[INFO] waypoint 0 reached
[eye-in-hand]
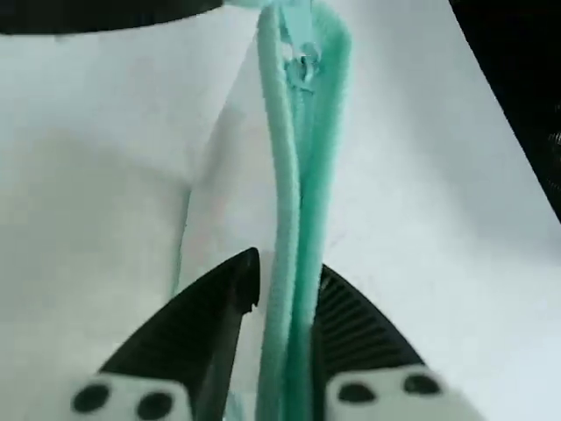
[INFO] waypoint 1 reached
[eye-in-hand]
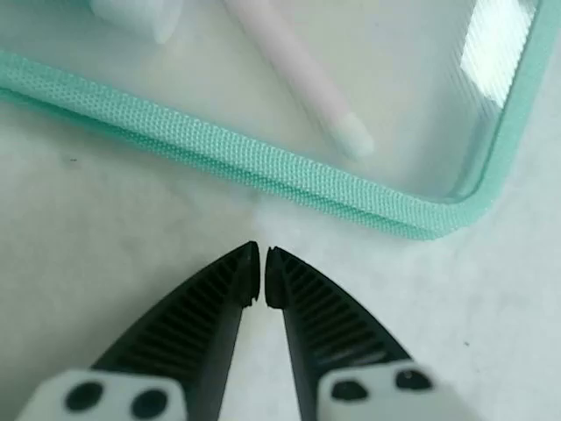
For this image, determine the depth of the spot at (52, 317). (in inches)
5.7 inches

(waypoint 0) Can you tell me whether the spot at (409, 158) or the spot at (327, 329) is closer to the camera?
the spot at (327, 329)

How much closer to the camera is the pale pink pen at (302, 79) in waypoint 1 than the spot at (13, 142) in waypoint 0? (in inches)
3.6 inches

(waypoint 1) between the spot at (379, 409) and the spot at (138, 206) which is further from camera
the spot at (138, 206)

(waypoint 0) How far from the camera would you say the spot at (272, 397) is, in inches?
3.9 inches

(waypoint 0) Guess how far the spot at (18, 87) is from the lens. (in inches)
10.0 inches

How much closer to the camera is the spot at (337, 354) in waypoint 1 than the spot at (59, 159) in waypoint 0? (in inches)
6.6 inches

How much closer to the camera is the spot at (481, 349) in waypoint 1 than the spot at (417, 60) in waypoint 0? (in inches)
8.5 inches

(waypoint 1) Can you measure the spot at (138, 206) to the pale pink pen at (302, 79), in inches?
3.2 inches

